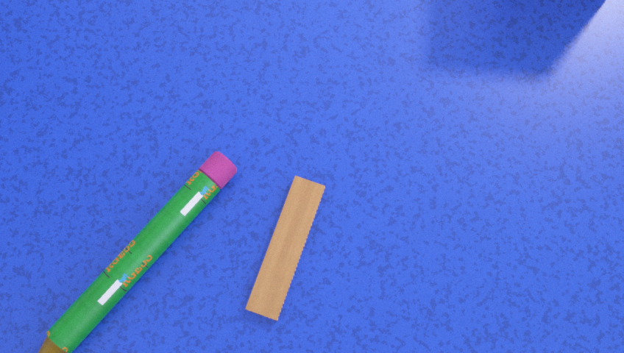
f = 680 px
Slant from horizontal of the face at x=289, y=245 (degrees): 0°
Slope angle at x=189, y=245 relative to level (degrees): 0°
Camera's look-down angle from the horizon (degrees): 75°
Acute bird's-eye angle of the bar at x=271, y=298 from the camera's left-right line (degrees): 71°
